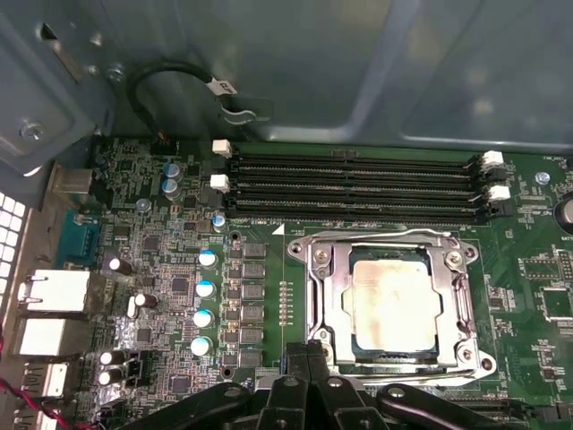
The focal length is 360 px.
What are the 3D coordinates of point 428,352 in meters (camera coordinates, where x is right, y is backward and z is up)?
(0.069, -0.169, -0.064)

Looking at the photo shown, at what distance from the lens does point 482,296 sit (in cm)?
18.4

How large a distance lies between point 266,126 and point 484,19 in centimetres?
11.1

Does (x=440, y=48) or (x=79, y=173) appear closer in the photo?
(x=440, y=48)

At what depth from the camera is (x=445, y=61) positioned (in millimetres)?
147

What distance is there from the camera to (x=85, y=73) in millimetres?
136

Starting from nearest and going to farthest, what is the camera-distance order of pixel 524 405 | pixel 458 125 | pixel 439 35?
pixel 439 35 < pixel 524 405 < pixel 458 125

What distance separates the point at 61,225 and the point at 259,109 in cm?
11.2

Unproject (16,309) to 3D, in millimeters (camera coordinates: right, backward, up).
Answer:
(-107, -140, -36)

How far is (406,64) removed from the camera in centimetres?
14.9

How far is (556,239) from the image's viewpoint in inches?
7.75

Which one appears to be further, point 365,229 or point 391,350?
point 365,229

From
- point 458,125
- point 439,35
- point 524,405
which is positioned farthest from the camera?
point 458,125

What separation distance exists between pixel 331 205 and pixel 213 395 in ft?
0.389

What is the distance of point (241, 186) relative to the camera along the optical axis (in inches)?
7.51

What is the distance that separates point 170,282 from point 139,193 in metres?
0.052

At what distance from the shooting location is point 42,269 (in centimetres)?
15.6

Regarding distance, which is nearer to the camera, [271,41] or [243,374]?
[271,41]

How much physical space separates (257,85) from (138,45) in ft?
0.172

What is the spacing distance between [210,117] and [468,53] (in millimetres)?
122

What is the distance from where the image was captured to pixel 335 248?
18.1 cm

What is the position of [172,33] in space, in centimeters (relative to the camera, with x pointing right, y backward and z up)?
(-4.3, -13.6, 7.1)

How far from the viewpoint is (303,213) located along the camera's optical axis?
0.190 m
